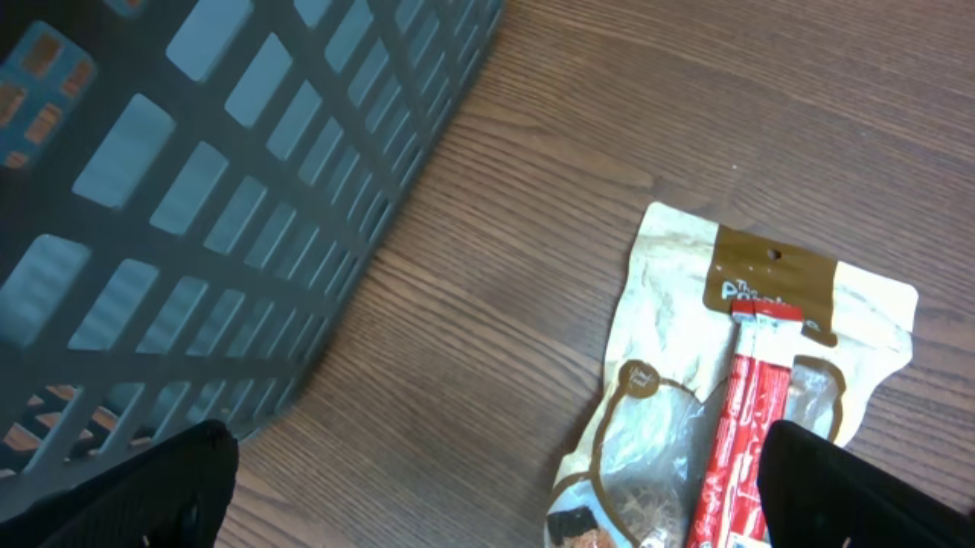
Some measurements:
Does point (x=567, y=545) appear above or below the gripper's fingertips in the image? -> below
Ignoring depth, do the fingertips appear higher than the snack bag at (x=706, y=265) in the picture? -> no
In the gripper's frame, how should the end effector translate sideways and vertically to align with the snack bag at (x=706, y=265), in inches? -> right 5.0 in and down 2.0 in
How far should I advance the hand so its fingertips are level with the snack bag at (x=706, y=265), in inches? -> about 7.7 in
